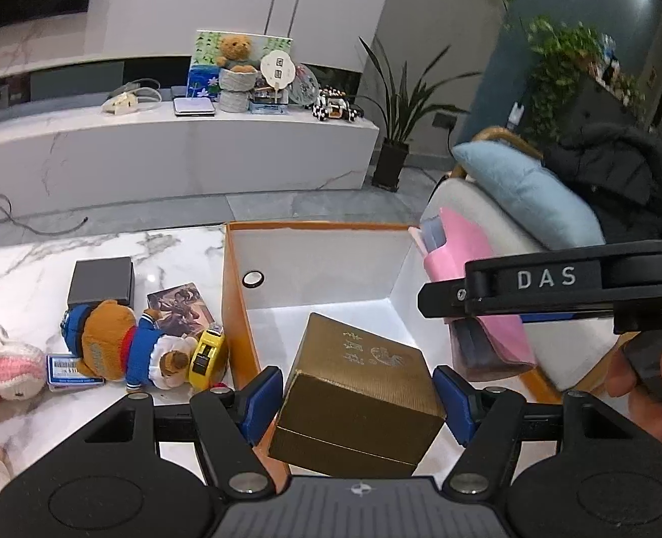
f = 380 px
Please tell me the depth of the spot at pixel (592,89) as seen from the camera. 1.75 meters
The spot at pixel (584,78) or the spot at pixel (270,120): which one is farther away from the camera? the spot at pixel (584,78)
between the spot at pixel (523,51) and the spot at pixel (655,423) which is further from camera the spot at pixel (523,51)
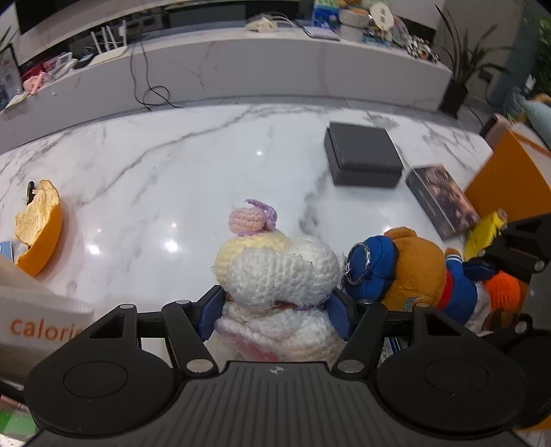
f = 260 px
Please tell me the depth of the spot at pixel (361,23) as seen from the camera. 0.86 meters
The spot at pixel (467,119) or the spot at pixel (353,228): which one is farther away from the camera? the spot at pixel (467,119)
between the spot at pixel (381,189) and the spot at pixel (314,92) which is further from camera the spot at pixel (314,92)
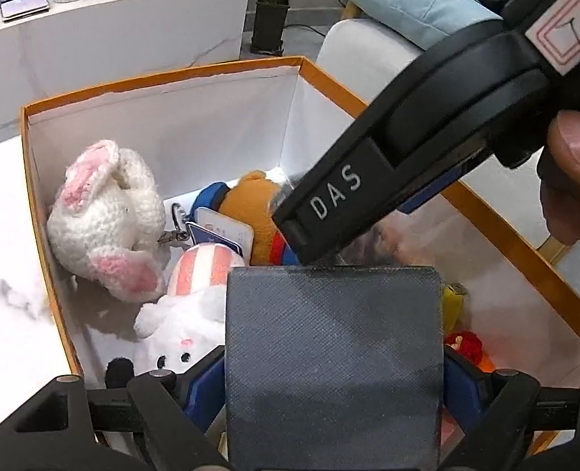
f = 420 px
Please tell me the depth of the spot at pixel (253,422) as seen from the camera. 0.11 meters
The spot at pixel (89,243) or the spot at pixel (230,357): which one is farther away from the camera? the spot at pixel (89,243)
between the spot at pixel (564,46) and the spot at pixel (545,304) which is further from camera the spot at pixel (545,304)
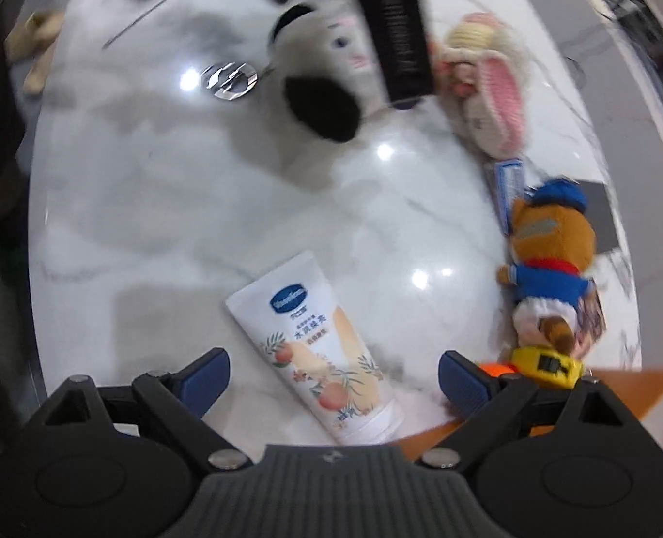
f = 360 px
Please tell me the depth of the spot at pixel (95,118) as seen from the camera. 0.19 meters
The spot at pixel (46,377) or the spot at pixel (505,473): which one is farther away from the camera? the spot at pixel (46,377)
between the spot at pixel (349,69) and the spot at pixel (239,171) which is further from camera the spot at pixel (239,171)
